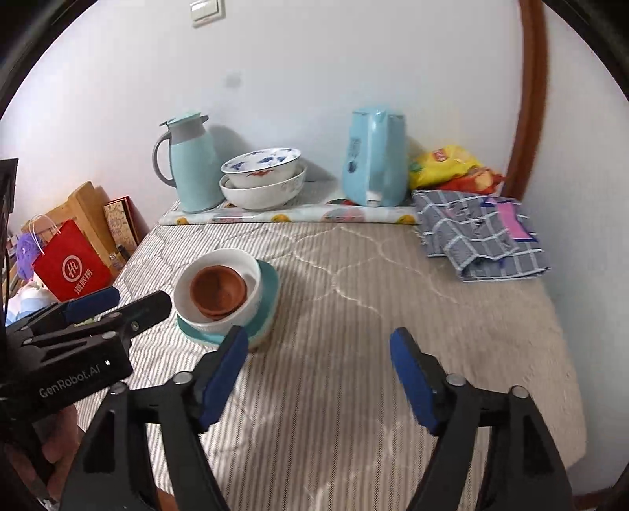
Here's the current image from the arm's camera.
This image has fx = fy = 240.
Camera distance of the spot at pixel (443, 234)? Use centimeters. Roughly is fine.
~35 centimeters.
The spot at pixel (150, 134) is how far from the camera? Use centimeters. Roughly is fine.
~51 centimeters.
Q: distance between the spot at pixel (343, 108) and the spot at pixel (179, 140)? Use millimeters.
~384 millimeters.
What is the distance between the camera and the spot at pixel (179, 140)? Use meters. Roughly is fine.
~0.42 meters.
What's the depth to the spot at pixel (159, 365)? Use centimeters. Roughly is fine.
~27 centimeters.
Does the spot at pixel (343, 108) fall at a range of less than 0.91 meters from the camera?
Yep.
